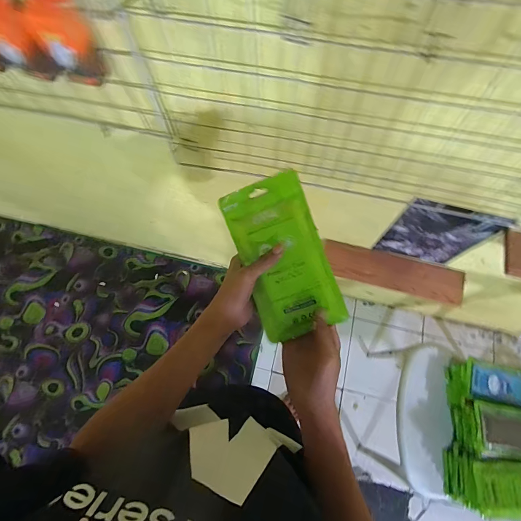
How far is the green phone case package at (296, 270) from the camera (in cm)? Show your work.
Edge pixels: (255, 182), (309, 330)
True span ≈ 21.0 cm
Apparent span = √((309 - 255)² + (330 - 182)²) = 158 px
Focal length ≈ 320 px
Depth = focal length × true span / apparent span = 320 × 21.0 / 158 = 42.5 cm
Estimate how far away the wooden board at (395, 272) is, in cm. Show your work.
Edge pixels: (327, 255), (463, 290)
True span ≈ 40.2 cm
Apparent span = √((463 - 327)² + (290 - 255)²) = 140 px
Depth = focal length × true span / apparent span = 320 × 40.2 / 140 = 91.9 cm
